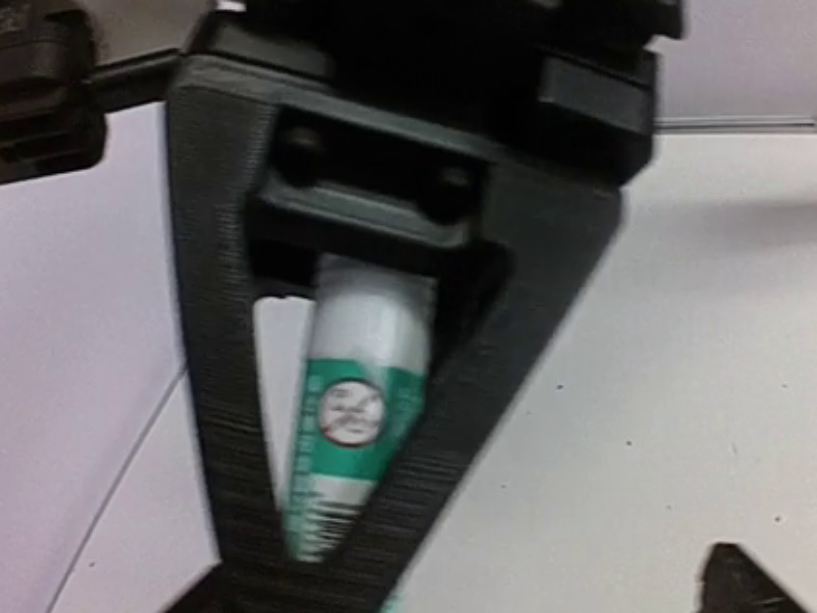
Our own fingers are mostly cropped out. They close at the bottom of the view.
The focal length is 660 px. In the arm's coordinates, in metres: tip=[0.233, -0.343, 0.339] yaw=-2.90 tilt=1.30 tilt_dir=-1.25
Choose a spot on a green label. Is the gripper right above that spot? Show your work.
Green label: pixel (349, 432)
Where the gripper would land: (489, 585)
Gap right in the image ≈ -0.010 m
Gap up in the image ≈ 0.012 m
Image right, in the arm's axes = (cos(yaw), sin(yaw)) = (cos(-2.90), sin(-2.90)) = (-0.971, -0.239)
Image up, in the arm's axes = (-sin(yaw), cos(yaw)) = (0.239, -0.971)
Move = gap right * image right + gap up * image up = -0.010 * (-0.971, -0.239) + 0.012 * (0.239, -0.971) = (0.013, -0.009) m
Goal = tip + move = (0.233, -0.343) + (0.013, -0.009) = (0.246, -0.352) m
Length of the move = sqrt(0.013^2 + (-0.009)^2) = 0.016 m
Lined up (within 0.02 m)? 0.016 < 0.02, so yes
